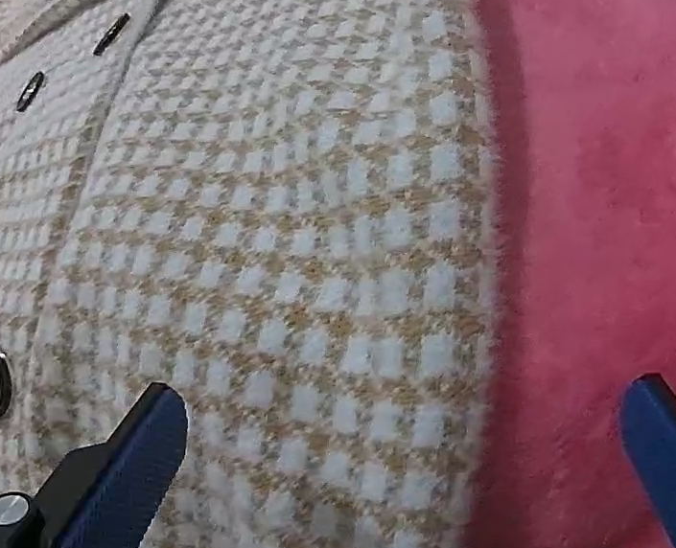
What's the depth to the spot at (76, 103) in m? Close to 0.247 m.
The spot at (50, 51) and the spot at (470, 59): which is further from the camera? The farther one is the spot at (50, 51).
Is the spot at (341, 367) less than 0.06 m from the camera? No
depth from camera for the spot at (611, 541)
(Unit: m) The camera is 0.117 m from the spot at (611, 541).
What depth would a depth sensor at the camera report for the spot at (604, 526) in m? Around 0.116 m.
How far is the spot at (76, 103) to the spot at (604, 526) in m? About 0.262 m apart.
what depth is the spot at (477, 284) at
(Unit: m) 0.123 m or so.
